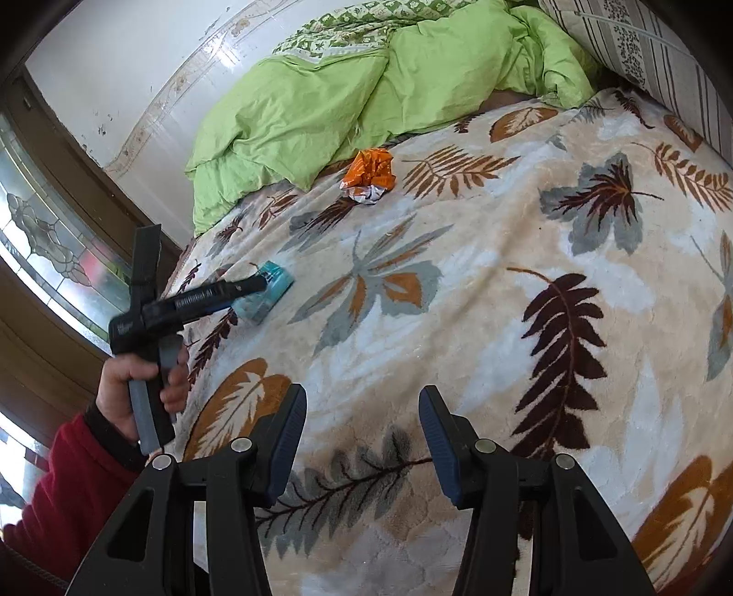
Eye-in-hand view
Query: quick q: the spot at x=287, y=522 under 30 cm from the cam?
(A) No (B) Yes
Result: (B)
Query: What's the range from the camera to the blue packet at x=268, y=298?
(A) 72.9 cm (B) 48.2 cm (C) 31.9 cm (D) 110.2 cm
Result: (C)
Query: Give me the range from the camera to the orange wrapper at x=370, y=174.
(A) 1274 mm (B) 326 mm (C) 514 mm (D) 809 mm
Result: (B)
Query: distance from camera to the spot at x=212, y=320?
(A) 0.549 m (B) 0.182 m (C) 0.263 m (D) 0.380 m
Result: (D)
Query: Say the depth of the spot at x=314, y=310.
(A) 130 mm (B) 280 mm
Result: (B)
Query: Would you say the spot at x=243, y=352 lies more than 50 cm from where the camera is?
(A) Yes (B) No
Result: (B)
